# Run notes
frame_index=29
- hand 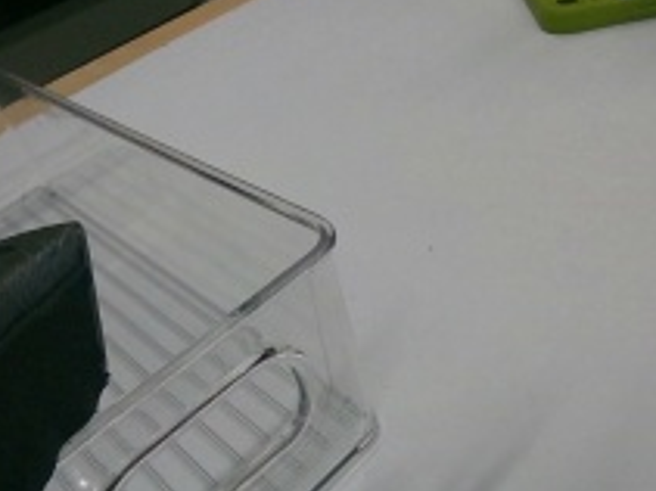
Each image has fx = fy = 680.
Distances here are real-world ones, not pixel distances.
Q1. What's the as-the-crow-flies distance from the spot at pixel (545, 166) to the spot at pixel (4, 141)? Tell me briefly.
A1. Best guess: 252 millimeters.

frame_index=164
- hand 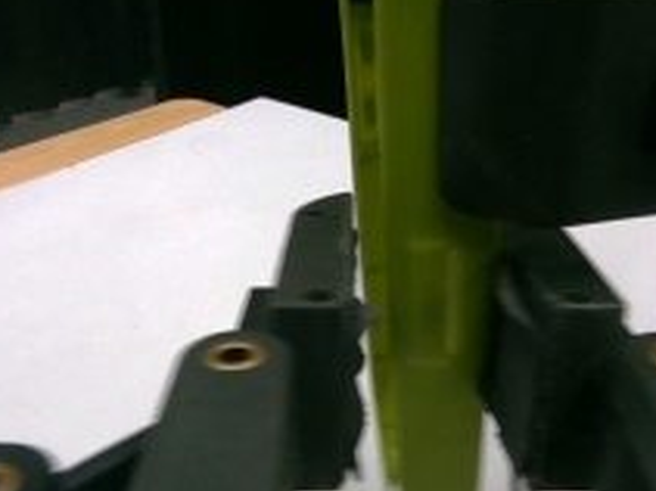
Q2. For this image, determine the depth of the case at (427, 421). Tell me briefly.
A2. Somewhere near 103 millimeters.

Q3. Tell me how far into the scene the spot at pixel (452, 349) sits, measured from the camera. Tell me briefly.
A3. Depth: 96 millimeters.

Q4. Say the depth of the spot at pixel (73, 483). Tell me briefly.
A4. I'd estimate 66 millimeters.

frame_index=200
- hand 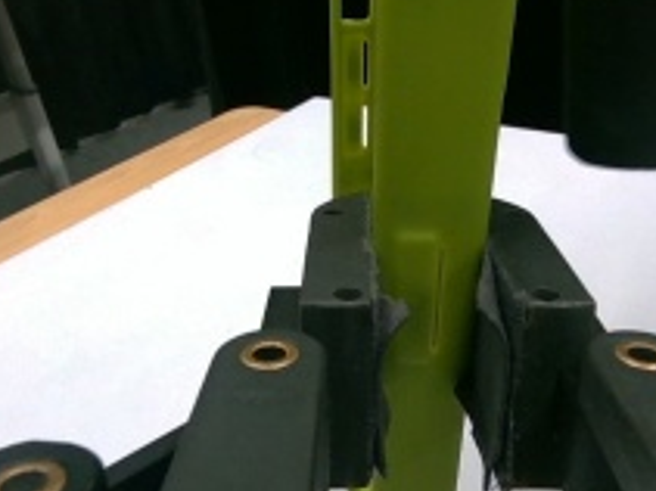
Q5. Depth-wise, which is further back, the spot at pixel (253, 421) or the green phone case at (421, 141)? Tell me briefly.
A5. The green phone case at (421, 141) is more distant.

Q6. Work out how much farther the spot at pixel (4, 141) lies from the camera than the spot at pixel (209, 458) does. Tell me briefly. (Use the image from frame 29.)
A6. Depth difference is 137 millimeters.

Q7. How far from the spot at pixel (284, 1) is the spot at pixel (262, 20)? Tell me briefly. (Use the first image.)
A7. 33 millimeters

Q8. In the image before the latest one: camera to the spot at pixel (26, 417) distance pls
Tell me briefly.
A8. Maybe 265 millimeters.

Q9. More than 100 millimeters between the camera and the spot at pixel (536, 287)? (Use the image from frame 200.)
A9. No.

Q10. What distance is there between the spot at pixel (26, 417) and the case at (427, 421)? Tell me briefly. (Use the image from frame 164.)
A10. I'd say 213 millimeters.

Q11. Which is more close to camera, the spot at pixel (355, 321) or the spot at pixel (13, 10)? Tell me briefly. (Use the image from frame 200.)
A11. The spot at pixel (355, 321) is closer to the camera.

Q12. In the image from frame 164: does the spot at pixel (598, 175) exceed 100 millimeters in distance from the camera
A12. No.

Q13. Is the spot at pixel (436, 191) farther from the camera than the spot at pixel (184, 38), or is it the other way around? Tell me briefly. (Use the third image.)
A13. The spot at pixel (184, 38) is farther.

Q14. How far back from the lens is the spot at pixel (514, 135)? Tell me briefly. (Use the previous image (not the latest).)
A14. Close to 71 millimeters.

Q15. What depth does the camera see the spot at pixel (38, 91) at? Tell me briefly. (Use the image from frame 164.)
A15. 2316 millimeters from the camera.

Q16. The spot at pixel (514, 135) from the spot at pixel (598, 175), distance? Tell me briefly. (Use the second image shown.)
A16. Straight line: 10 millimeters.

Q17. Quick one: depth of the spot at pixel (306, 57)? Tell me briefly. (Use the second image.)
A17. It's 1372 millimeters away.

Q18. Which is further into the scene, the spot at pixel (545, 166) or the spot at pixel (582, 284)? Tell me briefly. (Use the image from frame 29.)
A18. The spot at pixel (545, 166).

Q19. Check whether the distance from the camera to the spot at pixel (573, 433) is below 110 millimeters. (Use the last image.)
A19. Yes.

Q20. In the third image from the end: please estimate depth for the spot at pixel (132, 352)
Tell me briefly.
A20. Close to 245 millimeters.

